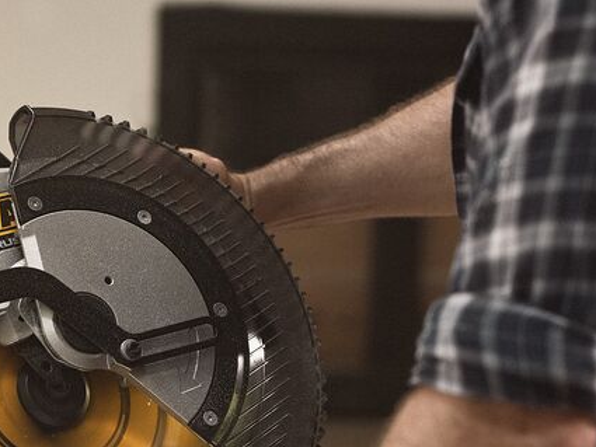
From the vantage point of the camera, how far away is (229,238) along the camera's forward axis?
166 cm

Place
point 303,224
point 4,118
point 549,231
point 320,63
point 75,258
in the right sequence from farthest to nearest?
point 320,63, point 4,118, point 303,224, point 75,258, point 549,231

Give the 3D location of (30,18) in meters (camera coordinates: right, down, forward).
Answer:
(-0.71, -0.55, 3.64)

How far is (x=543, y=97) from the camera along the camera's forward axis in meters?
0.88

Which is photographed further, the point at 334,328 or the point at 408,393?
the point at 334,328

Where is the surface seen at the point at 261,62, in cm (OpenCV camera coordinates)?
(-11, -49, 424)

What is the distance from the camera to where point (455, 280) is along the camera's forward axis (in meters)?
0.92

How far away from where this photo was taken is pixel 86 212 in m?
1.61

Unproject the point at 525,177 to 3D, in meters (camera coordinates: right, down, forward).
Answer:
(0.14, -0.03, 0.88)

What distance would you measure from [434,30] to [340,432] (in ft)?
4.10

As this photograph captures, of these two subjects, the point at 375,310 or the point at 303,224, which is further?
the point at 375,310

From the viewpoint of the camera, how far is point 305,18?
4100 mm

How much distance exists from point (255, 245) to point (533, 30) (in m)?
0.82

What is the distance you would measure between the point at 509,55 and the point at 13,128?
0.87 metres

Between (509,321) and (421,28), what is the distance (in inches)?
135

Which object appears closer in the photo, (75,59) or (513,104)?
(513,104)

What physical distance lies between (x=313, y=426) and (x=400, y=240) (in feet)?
9.58

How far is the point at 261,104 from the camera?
4.36 meters

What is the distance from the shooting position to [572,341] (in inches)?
33.7

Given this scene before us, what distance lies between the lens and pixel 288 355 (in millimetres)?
1663

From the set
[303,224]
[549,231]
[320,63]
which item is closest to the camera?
[549,231]

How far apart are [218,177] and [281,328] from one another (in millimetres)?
202

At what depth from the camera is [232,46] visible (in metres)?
4.07
